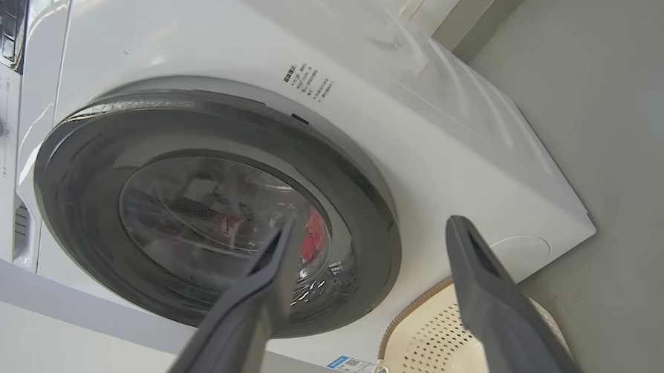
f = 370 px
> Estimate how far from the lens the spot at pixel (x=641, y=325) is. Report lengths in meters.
0.408 m
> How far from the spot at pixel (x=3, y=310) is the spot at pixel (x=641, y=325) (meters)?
2.225 m
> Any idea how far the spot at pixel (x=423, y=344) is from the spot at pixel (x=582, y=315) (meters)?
0.272 m
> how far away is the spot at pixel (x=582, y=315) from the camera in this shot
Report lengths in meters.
0.479 m
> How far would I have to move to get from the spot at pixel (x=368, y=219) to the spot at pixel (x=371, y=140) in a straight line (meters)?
0.096 m
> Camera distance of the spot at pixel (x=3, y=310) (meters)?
1.624 m
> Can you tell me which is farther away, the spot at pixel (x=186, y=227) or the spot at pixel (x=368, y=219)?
the spot at pixel (x=186, y=227)
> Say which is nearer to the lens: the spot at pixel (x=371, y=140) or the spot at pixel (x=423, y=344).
the spot at pixel (x=371, y=140)
